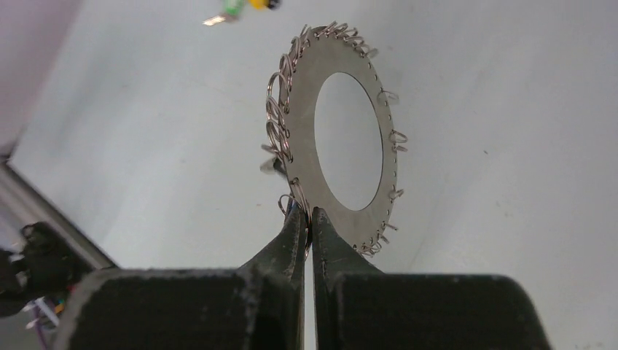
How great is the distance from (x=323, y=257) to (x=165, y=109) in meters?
0.461

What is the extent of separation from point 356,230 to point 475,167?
0.212 meters

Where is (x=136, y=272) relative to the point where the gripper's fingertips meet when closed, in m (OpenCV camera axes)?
(-0.019, -0.006, -0.115)

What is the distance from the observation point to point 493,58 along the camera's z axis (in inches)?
13.30

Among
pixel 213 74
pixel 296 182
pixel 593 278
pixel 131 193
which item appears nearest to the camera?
pixel 296 182

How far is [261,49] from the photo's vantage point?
426 mm

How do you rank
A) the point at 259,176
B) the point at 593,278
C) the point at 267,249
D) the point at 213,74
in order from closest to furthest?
1. the point at 267,249
2. the point at 593,278
3. the point at 259,176
4. the point at 213,74

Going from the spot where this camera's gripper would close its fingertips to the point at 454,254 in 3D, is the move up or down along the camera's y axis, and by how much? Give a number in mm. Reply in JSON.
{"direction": "down", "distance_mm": 67}

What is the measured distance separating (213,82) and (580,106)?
43.6 centimetres

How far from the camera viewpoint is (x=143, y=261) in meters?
0.466

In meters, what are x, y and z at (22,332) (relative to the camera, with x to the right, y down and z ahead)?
(-0.491, 0.266, 0.530)

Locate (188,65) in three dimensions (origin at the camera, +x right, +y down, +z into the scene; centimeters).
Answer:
(-18.2, -16.3, 46.2)

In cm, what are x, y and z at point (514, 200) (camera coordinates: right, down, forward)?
(21.1, 2.5, 32.3)

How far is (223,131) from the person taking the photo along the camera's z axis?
0.436 metres

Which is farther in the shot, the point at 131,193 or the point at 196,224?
the point at 131,193

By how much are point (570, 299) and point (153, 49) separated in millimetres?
619

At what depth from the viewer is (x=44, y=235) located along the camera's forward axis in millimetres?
502

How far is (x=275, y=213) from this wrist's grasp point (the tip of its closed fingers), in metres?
0.261

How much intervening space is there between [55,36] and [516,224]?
0.809 meters

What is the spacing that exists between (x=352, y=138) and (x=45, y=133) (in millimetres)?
548

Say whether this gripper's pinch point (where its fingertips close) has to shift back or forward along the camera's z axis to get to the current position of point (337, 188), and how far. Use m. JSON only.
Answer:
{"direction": "forward", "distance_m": 0.226}

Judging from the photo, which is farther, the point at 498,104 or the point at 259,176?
the point at 259,176

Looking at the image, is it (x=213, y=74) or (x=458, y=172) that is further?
(x=213, y=74)

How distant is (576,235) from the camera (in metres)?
0.305

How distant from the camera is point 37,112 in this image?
0.559 metres

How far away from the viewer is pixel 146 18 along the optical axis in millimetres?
493

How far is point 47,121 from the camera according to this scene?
550 mm
